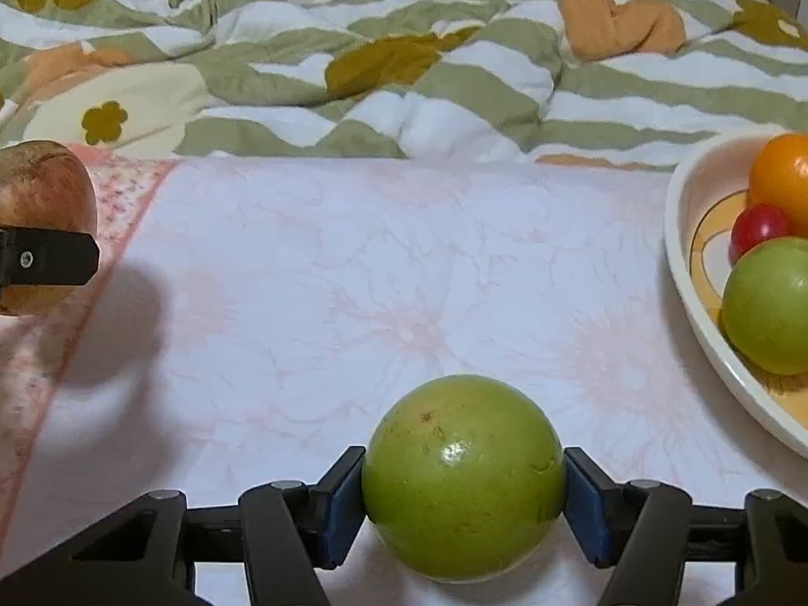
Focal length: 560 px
Does the green apple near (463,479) measure less than 6 cm in width?
Options: Yes | No
Yes

If the white bowl near (715,169) stays put, does the green apple need a nudge closer to the camera or farther from the camera to meet it?
Options: closer | farther
farther

Which way along the image's horizontal axis does the green apple need to go to meet the pink-and-white floral cloth near (263,306)? Reply with left or right.
Options: left | right
left

To get to the white bowl near (715,169) in this view, which way must the green apple slide, left or right?
Options: right | left
right

Compared to the white bowl near (715,169), which way vertically is the green apple in the image, down or up?
Options: down | up
down

In the image, is the pink-and-white floral cloth near (263,306) down or up with respect to the green apple?
Options: up | down
up

With respect to the pink-and-white floral cloth near (263,306), where is the green apple in depth from the camera: closer or farther?
Options: farther | closer
closer

